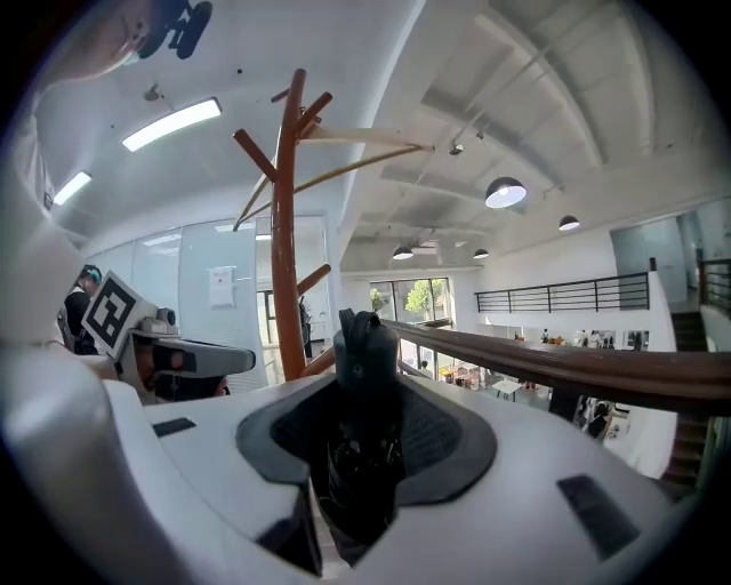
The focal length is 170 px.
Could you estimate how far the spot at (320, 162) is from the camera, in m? About 2.231 m from the camera.
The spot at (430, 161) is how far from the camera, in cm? Looks like 266.1 cm.
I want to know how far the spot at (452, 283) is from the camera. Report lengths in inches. Close to 249.1 in.
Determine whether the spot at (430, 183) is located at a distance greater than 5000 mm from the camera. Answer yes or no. no
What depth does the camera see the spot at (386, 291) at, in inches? Depth: 243.3 in.
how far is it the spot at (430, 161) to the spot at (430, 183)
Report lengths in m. Approximately 0.503 m.
